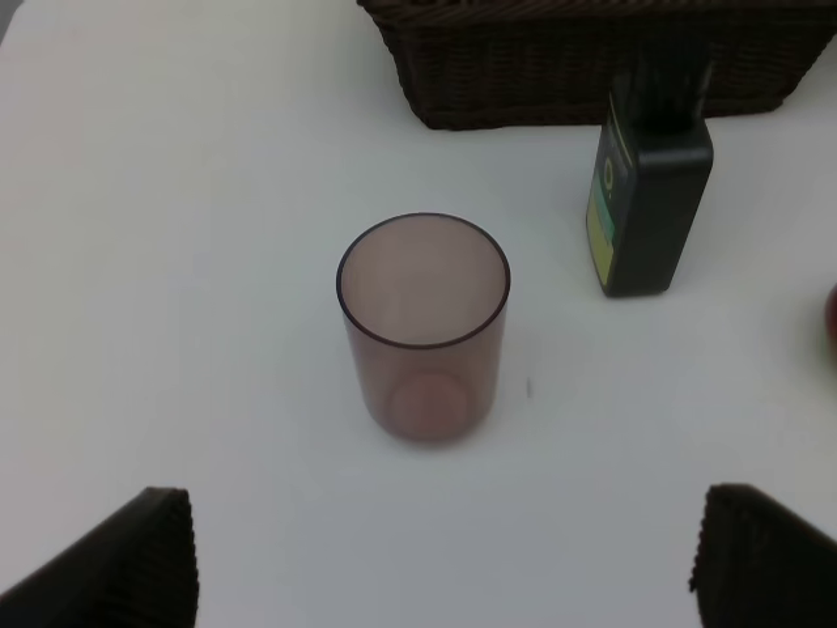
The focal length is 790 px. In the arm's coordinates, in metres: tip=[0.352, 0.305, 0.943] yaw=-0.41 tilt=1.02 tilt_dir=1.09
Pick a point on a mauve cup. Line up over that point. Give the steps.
Mauve cup: at (423, 327)
Where the gripper would land: below the picture
Offset right in the picture ≈ 0.017 m
Offset up in the picture ≈ 0.164 m
Picture right, in the arm's axes = (cos(yaw), sin(yaw)) = (cos(-0.41), sin(-0.41)) = (0.917, -0.399)
Picture up, in the arm's axes = (-sin(yaw), cos(yaw)) = (0.399, 0.917)
Move = offset right * picture right + offset up * picture up = 0.017 * (0.917, -0.399) + 0.164 * (0.399, 0.917) = (0.081, 0.144) m
Goal = tip + move = (0.352, 0.305) + (0.081, 0.144) = (0.433, 0.449) m
Length of the move = sqrt(0.081^2 + 0.144^2) = 0.165 m
Lined up before moving (within 0.02 m)? 0.165 >= 0.02, so no
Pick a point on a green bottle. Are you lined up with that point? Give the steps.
Green bottle: at (649, 196)
Where the gripper would land: below the picture
Offset right in the picture ≈ 0.119 m
Offset up in the picture ≈ 0.214 m
Picture right, in the arm's axes = (cos(yaw), sin(yaw)) = (cos(-0.41), sin(-0.41)) = (0.917, -0.399)
Picture up, in the arm's axes = (-sin(yaw), cos(yaw)) = (0.399, 0.917)
Move = offset right * picture right + offset up * picture up = 0.119 * (0.917, -0.399) + 0.214 * (0.399, 0.917) = (0.195, 0.149) m
Goal = tip + move = (0.352, 0.305) + (0.195, 0.149) = (0.547, 0.454) m
Length of the move = sqrt(0.195^2 + 0.149^2) = 0.245 m
Lined up (within 0.02 m)? 0.245 >= 0.02, so no
